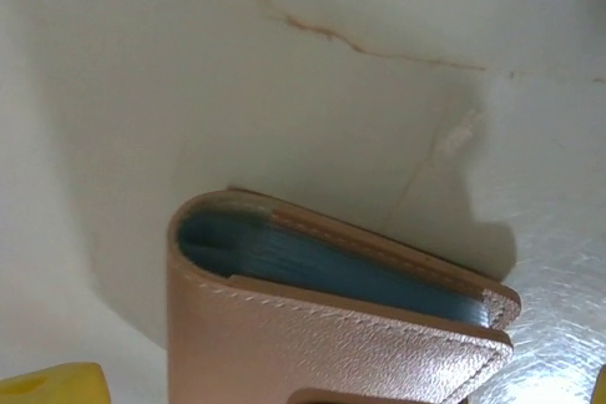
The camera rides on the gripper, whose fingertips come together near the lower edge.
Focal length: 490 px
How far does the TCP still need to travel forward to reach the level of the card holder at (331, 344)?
11 millimetres.
